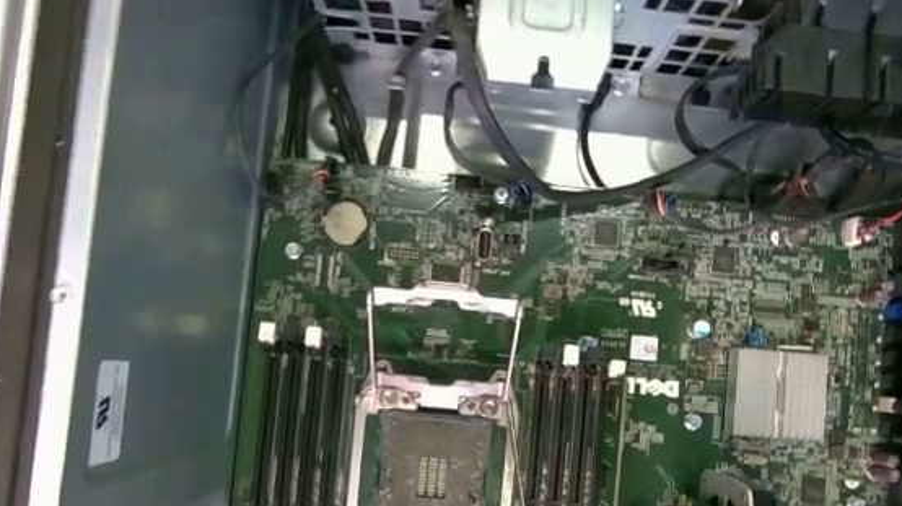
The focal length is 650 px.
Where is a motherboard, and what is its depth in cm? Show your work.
Location: (474, 353)
Edges: (241, 411), (877, 444)
Apparent size = sqrt((877 - 241)^2 + (444 - 411)^2) = 637 px
Physical size ≈ 30.4 cm
Depth = focal length * physical size / apparent size = 650 * 30.4 / 637 = 31.0 cm
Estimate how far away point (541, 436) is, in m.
0.301
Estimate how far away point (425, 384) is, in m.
0.297
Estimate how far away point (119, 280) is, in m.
0.186
